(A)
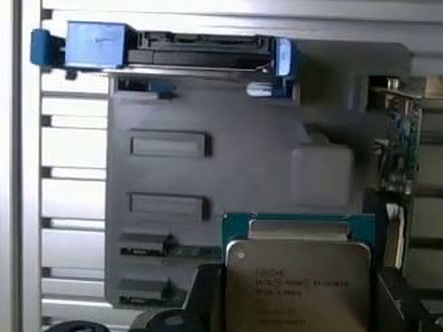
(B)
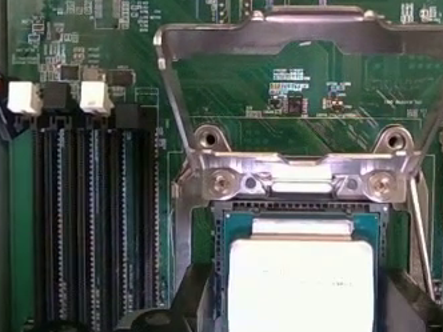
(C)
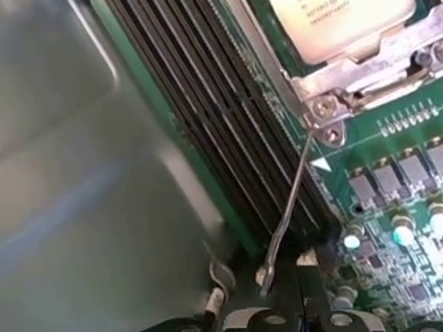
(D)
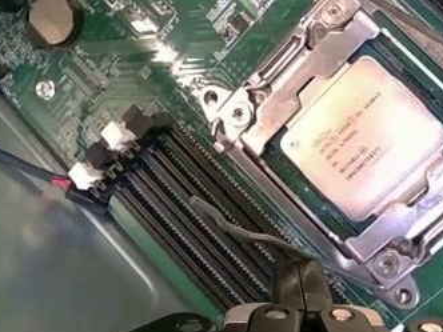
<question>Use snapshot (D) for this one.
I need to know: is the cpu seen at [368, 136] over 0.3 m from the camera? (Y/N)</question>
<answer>N.</answer>
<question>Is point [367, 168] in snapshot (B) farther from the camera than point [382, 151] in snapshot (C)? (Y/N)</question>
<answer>N.</answer>
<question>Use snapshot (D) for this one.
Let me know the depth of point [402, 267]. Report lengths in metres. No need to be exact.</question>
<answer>0.17</answer>
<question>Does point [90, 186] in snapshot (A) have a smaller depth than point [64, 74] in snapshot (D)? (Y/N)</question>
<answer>N.</answer>
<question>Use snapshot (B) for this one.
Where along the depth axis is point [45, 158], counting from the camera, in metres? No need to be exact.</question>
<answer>0.16</answer>
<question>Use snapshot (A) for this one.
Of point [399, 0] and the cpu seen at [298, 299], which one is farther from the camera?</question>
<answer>point [399, 0]</answer>
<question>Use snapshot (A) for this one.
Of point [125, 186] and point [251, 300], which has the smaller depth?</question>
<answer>point [251, 300]</answer>
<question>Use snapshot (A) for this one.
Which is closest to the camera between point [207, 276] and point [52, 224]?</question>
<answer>point [207, 276]</answer>
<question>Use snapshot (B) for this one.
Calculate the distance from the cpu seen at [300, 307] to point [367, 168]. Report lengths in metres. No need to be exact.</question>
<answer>0.04</answer>
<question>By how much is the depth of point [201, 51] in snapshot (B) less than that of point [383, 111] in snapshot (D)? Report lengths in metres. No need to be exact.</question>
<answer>0.06</answer>
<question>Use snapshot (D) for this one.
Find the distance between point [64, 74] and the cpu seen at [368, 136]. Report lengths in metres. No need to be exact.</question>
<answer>0.12</answer>
